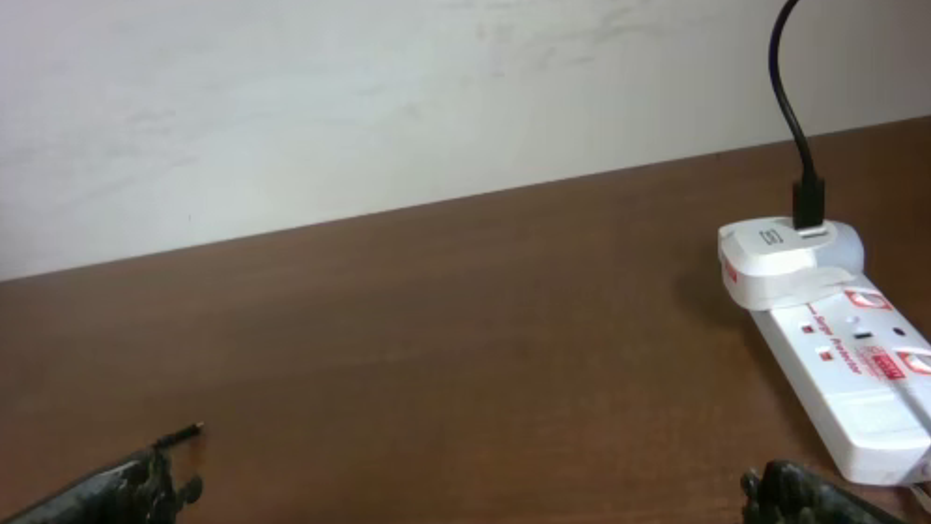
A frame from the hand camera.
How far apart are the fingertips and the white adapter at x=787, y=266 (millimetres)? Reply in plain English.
The fingertips are 295 mm from the white adapter at x=787, y=266.
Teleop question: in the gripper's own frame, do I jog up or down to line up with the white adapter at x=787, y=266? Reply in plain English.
To aim directly at the white adapter at x=787, y=266, the end effector must shift, in its own frame, down.
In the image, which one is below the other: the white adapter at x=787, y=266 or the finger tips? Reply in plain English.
In the image, the finger tips are below the white adapter at x=787, y=266.
